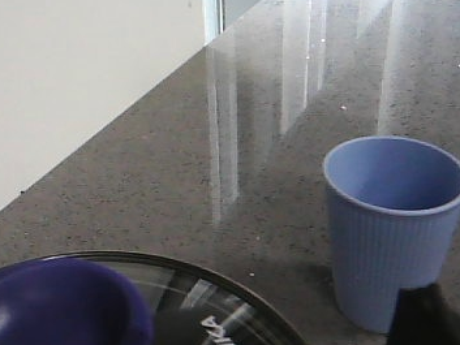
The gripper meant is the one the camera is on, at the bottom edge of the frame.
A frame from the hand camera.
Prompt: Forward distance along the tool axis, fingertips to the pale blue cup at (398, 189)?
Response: about 285 millimetres

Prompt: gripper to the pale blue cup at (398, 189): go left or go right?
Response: right

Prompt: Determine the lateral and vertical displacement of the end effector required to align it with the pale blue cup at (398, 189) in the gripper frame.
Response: right 139 millimetres, down 101 millimetres

